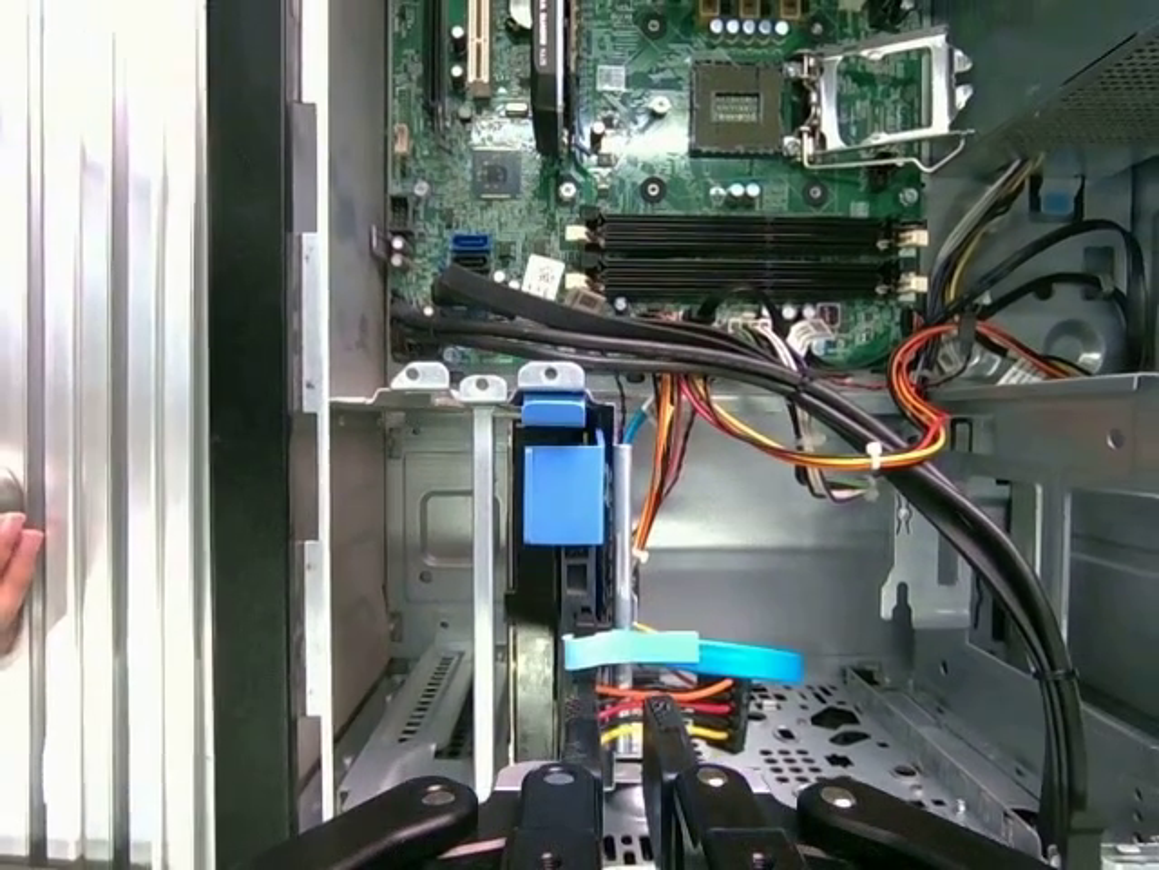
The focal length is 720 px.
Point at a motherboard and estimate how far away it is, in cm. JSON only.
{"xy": [598, 153], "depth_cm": 32.6}
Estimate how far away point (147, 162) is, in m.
0.339
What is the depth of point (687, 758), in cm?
12.2
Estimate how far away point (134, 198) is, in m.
0.340
